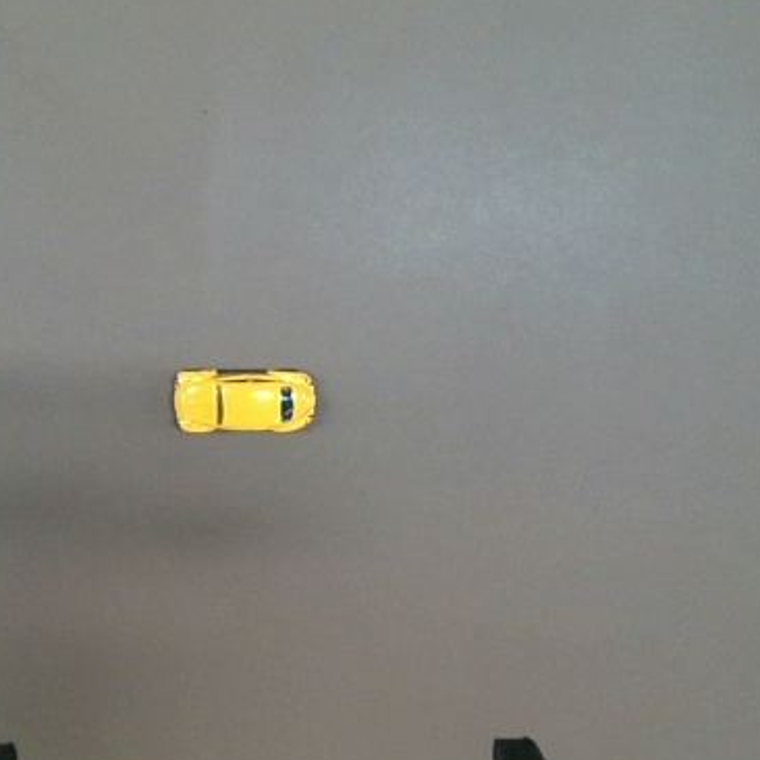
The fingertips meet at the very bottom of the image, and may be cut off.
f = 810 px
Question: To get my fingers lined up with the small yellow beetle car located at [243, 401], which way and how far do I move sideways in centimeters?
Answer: 3.5 cm to the left

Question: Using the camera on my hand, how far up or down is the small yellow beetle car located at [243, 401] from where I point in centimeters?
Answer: 5.3 cm up

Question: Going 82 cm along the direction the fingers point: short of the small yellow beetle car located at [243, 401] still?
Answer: No

